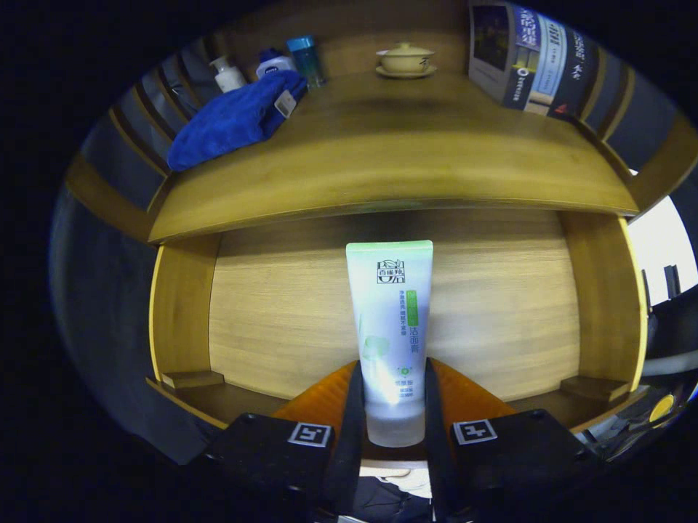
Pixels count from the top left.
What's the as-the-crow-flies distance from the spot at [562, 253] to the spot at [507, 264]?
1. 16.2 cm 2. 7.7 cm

2

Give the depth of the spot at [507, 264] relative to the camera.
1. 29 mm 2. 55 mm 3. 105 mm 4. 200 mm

4

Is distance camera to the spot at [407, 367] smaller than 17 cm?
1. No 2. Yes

2

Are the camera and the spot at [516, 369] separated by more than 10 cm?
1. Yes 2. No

1

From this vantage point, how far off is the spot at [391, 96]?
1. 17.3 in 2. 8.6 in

2

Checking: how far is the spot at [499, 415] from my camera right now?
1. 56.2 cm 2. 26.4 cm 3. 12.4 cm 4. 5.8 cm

4

